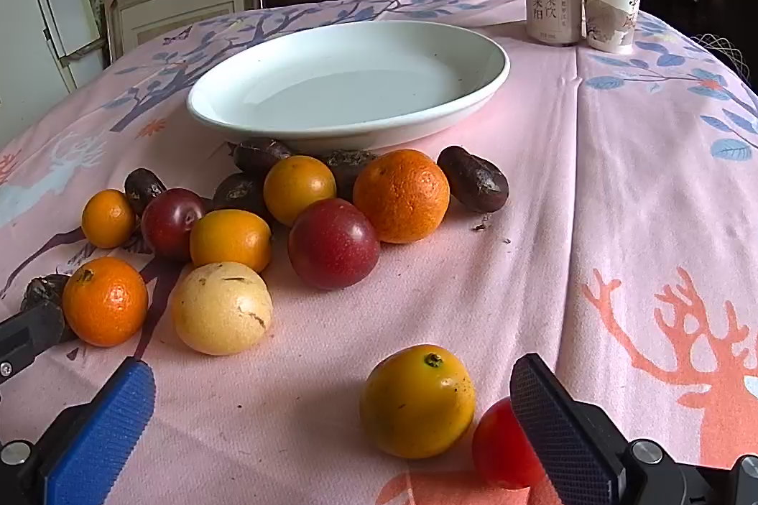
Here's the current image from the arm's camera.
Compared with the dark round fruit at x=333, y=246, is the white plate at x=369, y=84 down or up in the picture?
Up
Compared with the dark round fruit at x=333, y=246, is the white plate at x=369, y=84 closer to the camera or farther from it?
Farther
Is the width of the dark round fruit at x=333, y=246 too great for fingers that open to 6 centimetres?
No
